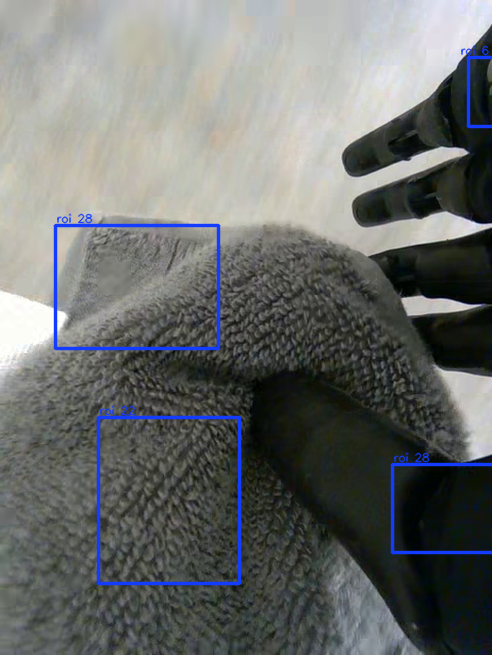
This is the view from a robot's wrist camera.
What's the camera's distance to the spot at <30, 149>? 51.2 centimetres
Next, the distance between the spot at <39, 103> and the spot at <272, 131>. 29.7 centimetres
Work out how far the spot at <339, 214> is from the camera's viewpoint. 57.5 centimetres
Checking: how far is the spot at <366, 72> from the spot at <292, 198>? 18.6 centimetres
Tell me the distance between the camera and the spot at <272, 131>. 53.6 centimetres
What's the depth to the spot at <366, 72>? 52.9 centimetres
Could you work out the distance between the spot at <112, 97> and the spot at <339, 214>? 33.7 centimetres
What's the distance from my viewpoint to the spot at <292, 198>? 56.1 centimetres
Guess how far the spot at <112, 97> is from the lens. 50.6 centimetres
